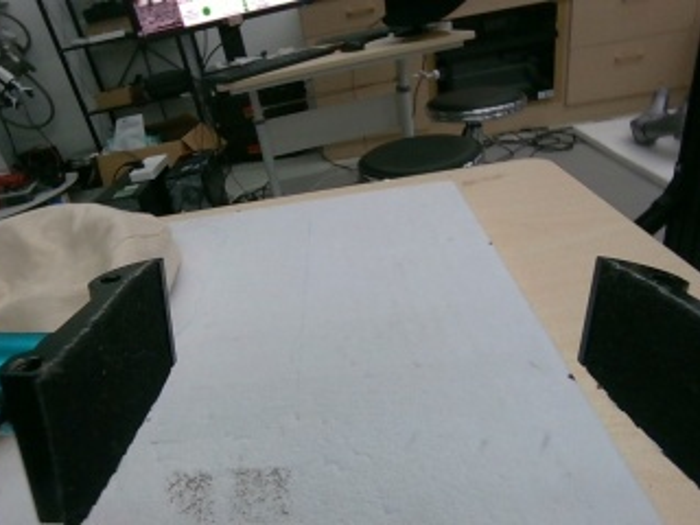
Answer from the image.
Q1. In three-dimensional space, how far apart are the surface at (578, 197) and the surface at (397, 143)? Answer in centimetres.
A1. 98.5 centimetres

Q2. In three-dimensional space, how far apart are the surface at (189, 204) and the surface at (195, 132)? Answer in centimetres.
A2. 103.2 centimetres

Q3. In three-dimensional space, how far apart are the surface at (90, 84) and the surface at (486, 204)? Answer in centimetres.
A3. 327.9 centimetres

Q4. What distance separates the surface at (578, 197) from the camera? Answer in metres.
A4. 0.402 metres

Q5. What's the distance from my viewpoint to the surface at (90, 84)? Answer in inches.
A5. 115.9 inches

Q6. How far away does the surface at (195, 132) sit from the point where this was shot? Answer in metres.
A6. 2.609 metres

